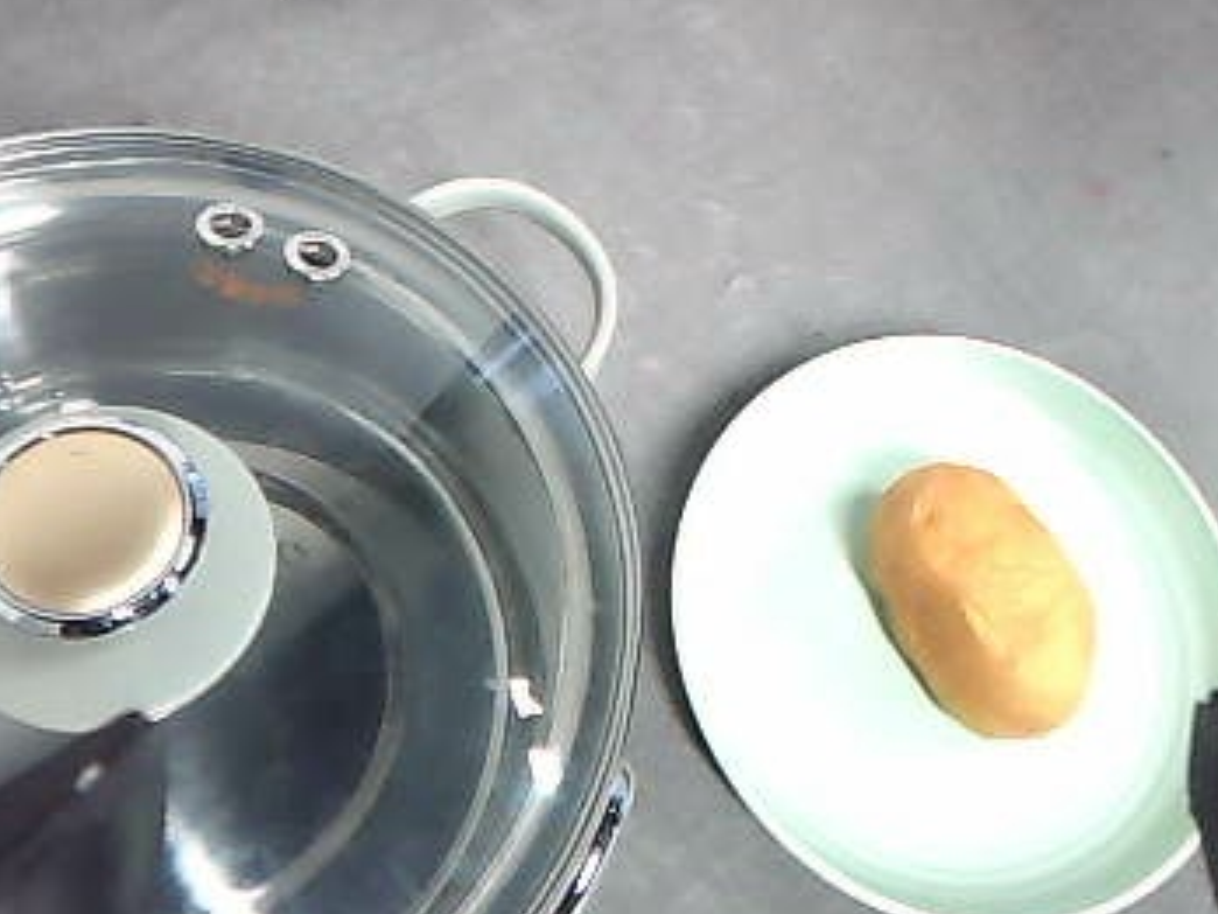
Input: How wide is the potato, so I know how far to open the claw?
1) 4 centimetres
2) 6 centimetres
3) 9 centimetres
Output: 2
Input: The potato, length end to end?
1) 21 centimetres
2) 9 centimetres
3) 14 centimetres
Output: 2
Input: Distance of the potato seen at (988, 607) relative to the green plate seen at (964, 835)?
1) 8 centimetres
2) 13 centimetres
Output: 1
